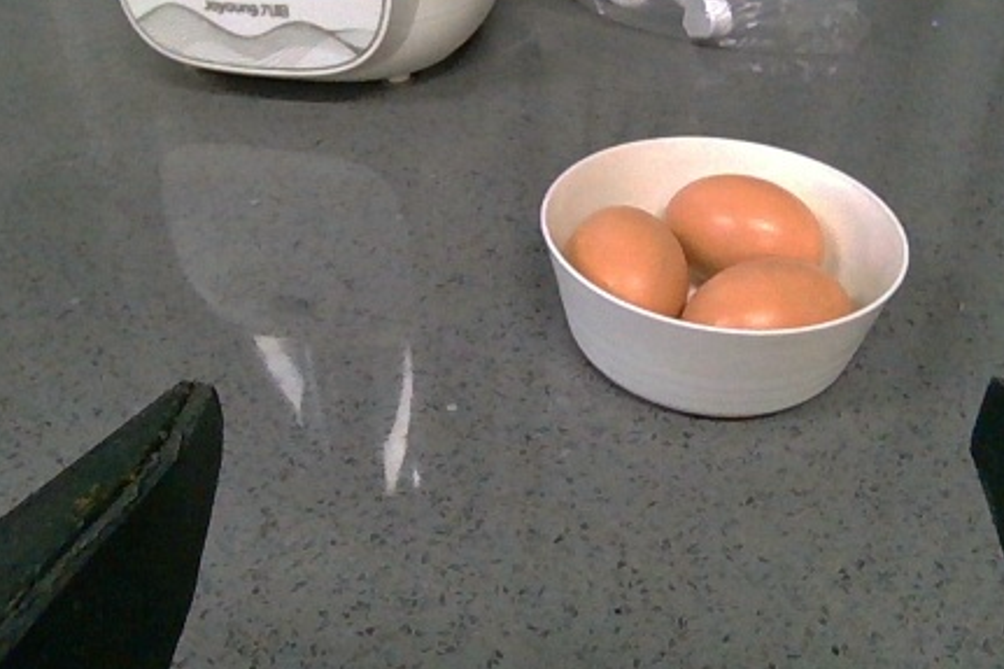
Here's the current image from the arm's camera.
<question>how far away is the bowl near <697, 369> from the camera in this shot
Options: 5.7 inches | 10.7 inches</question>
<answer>10.7 inches</answer>
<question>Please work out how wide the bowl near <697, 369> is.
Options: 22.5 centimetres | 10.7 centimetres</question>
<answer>10.7 centimetres</answer>
